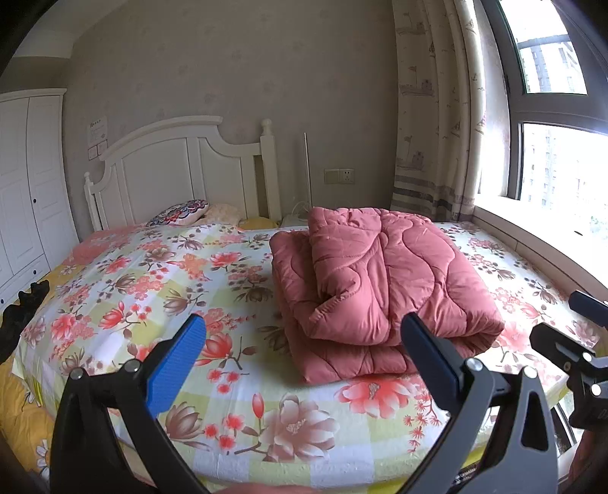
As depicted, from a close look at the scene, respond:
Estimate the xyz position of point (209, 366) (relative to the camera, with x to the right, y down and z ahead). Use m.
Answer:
(-0.120, 0.146, 0.256)

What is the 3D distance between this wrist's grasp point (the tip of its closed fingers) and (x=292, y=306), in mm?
124

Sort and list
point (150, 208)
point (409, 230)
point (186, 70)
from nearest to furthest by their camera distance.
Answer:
point (409, 230), point (186, 70), point (150, 208)

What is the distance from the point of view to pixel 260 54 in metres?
0.957

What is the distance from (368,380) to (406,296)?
104 millimetres

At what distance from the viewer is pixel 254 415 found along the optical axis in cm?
19.7

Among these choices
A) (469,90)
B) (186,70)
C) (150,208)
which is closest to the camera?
(469,90)

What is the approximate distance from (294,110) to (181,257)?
1.032 metres

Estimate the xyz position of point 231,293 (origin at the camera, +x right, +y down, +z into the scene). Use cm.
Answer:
(-12.9, 7.6, 40.3)

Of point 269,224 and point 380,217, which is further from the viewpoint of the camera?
point 269,224

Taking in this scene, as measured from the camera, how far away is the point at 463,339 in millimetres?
228

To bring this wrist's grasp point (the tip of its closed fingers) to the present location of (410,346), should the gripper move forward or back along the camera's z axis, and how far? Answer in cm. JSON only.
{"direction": "back", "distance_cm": 3.5}

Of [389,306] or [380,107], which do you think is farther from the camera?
[380,107]

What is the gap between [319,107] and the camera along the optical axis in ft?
3.653

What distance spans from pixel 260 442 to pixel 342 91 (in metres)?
1.418

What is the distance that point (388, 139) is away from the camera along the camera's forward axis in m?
1.177

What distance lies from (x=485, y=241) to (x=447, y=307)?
0.483 meters

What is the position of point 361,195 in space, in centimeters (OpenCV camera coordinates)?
(34.3, -32.5, 132.5)

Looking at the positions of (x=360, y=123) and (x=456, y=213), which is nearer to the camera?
(x=456, y=213)

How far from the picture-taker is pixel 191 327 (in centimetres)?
9.5

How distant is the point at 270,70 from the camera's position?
1.008 m

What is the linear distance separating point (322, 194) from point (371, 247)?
1069 mm

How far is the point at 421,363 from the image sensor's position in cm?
8.2

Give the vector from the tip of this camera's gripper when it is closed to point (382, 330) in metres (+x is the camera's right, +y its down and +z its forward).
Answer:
(0.079, 0.043, 0.084)

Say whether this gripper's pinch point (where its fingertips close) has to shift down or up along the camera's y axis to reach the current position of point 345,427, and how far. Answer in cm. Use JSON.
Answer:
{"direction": "down", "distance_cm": 13.6}

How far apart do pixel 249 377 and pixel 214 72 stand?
4.781ft

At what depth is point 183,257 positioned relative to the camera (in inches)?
19.27
